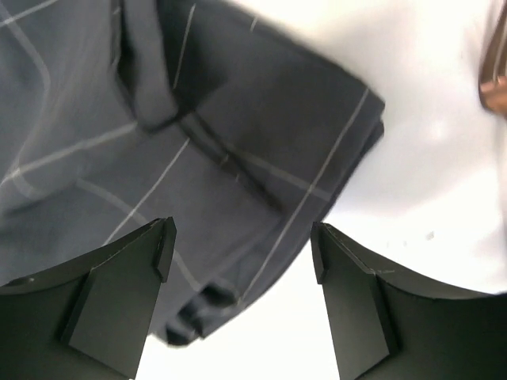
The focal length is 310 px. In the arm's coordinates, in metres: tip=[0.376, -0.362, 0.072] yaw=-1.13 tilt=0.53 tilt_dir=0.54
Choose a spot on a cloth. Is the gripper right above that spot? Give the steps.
Cloth: pixel (146, 111)
Where the gripper would land: (247, 199)
Error right in the picture ≈ -0.039 m
Error up in the picture ≈ 0.055 m
Picture right, in the arm's axes = (cos(yaw), sin(yaw)) = (cos(-1.13), sin(-1.13)) = (0.427, -0.904)
Picture up, in the arm's axes = (-sin(yaw), cos(yaw)) = (0.904, 0.427)
Move = error right × picture right + error up × picture up = -0.039 × (0.427, -0.904) + 0.055 × (0.904, 0.427) = (0.033, 0.059) m
New position = tip + move = (0.376, -0.362) + (0.033, 0.059) = (0.409, -0.303) m
Length of the move = √(0.033² + 0.059²) = 0.068 m
Lined up (within 0.02 m)? 0.068 ≥ 0.02, so no
